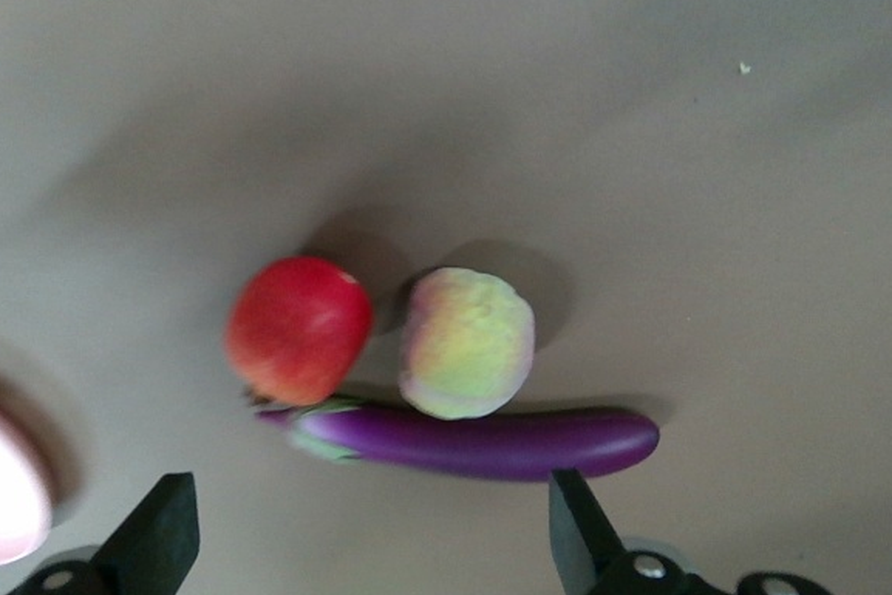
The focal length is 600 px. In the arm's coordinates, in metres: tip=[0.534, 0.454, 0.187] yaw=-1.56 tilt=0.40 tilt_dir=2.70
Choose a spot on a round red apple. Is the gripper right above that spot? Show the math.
Round red apple: pixel (302, 316)
Spot straight below the gripper: (448, 223)
Offset right in the picture: about -0.064 m
Offset up in the picture: about -0.027 m
Picture right, in the arm's axes = (cos(yaw), sin(yaw)) = (cos(-1.56), sin(-1.56)) = (0.011, -1.000)
Picture up, in the arm's axes = (-sin(yaw), cos(yaw)) = (1.000, 0.011)
Move = offset right * picture right + offset up * picture up = -0.064 * (0.011, -1.000) + (-0.027) * (1.000, 0.011) = (-0.028, 0.064) m
Goal = tip + move = (0.534, 0.454) + (-0.028, 0.064) = (0.506, 0.518) m
Distance to move = sqrt((-0.028)^2 + 0.064^2) = 0.070 m
Lined up (within 0.02 m)? 0.070 >= 0.02, so no
